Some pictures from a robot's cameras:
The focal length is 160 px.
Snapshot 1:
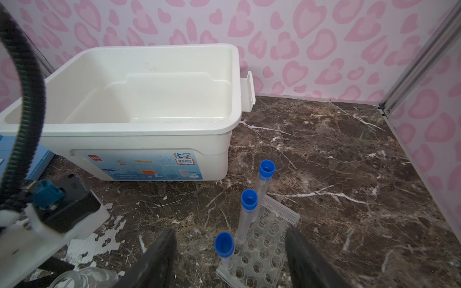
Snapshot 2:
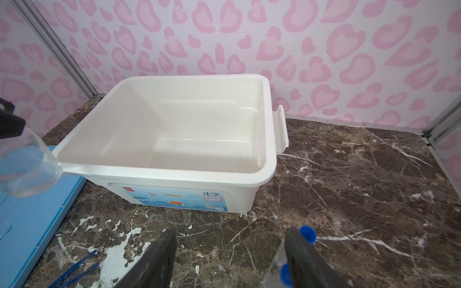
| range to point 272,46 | 0.41 meters |
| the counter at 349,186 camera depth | 0.35 meters |
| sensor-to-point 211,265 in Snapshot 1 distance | 0.25 meters |
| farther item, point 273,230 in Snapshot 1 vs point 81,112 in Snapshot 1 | point 81,112 in Snapshot 1 |
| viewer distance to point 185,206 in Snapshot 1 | 0.31 meters |
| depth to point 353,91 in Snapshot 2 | 0.43 meters |
